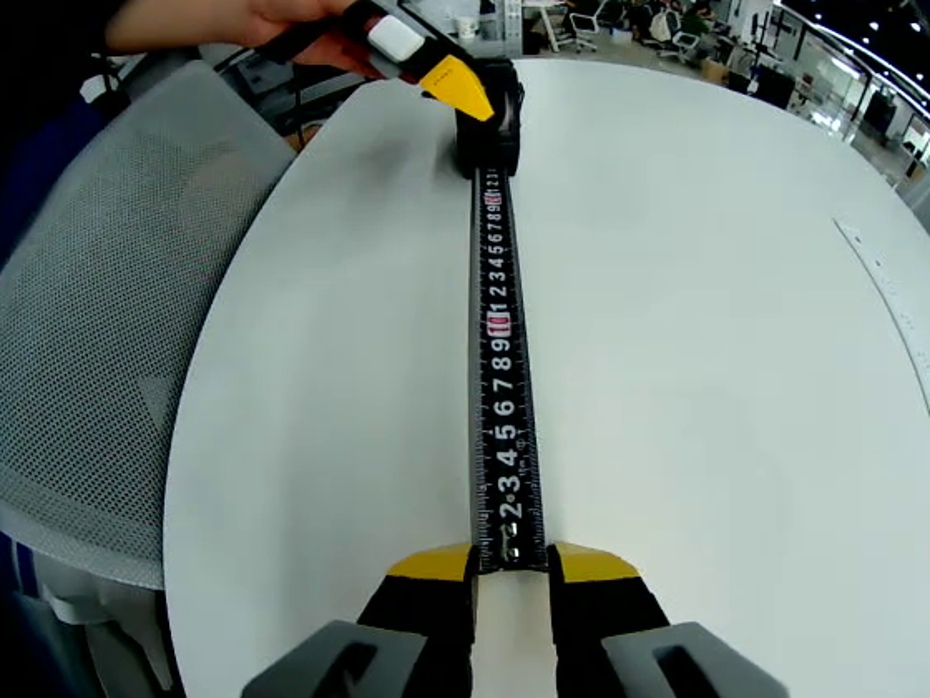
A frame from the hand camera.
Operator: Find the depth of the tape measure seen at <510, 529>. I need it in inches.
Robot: 4.4 inches
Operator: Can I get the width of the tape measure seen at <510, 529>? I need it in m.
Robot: 0.022 meters
